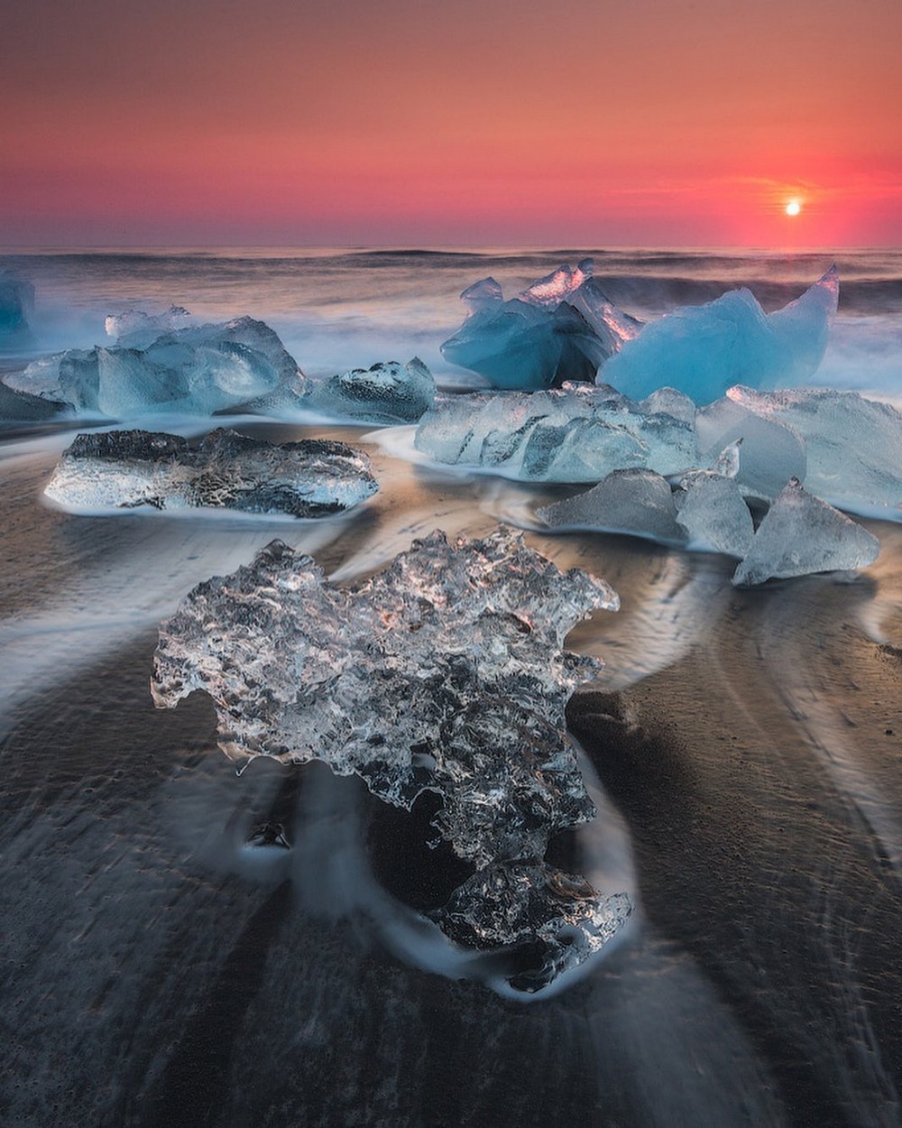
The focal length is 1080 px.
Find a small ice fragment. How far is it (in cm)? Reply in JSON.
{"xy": [211, 475], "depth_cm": 432.7}
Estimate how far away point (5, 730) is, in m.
2.784
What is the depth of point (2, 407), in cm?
591.7
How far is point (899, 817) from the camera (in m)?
2.556
